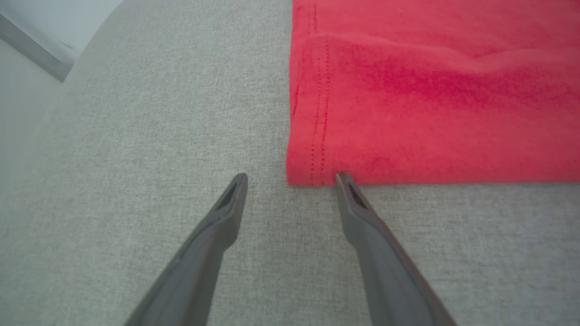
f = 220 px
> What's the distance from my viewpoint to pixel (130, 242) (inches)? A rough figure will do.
5 inches.
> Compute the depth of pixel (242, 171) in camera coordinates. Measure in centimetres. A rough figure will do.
12 centimetres.
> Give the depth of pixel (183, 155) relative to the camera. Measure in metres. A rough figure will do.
0.14 metres.
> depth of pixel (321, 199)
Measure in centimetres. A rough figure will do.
11 centimetres.
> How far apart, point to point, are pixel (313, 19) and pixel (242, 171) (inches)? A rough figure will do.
5 inches.
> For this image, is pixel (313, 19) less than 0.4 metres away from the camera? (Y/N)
Y.
